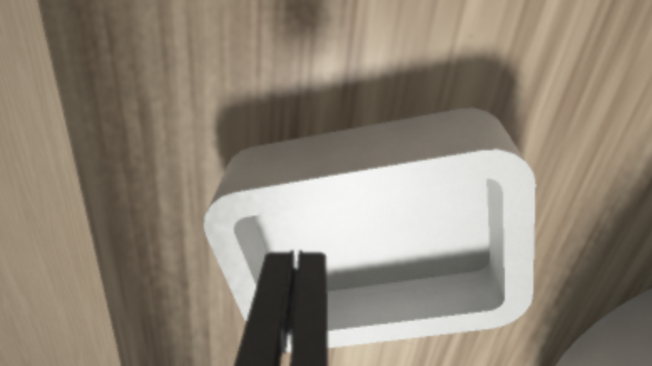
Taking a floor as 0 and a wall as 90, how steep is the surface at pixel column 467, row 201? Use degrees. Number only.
0

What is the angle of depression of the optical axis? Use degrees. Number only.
58

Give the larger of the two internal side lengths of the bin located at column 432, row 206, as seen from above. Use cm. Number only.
8.1

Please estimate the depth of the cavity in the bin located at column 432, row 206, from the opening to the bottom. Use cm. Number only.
2.0

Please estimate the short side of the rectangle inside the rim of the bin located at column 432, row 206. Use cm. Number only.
5.4

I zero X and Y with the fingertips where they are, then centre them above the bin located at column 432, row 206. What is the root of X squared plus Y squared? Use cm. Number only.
3.5

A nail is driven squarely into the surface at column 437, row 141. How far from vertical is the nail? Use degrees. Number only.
90

